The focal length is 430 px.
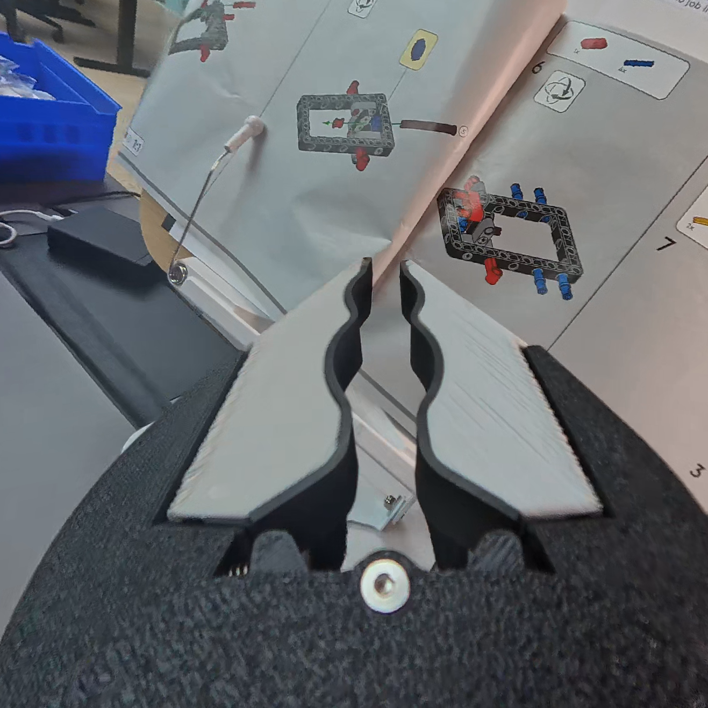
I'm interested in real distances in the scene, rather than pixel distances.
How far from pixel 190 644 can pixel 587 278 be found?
0.171 metres

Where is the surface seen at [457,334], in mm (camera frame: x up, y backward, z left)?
(6, -98, -25)

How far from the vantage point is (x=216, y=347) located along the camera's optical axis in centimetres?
43.8

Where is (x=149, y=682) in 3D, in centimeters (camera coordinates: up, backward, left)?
(-3.2, -5.0, 2.0)

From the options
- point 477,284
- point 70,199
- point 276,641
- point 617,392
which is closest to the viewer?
point 276,641

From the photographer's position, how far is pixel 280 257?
22.1 centimetres

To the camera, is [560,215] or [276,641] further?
[560,215]

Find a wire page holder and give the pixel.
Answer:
(245, 134)

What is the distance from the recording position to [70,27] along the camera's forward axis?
3037 mm

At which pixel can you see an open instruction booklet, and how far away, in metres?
(348, 70), 0.202 metres

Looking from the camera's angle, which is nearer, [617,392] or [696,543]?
[696,543]

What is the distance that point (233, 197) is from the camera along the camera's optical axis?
0.238 metres

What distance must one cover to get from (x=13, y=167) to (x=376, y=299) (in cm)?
52.3

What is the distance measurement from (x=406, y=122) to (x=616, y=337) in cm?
12.8

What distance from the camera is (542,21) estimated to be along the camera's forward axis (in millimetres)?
162

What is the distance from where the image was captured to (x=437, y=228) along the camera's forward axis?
0.621 ft

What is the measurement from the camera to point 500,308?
0.179 meters

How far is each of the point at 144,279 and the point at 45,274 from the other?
0.082 meters

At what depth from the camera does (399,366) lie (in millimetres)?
200
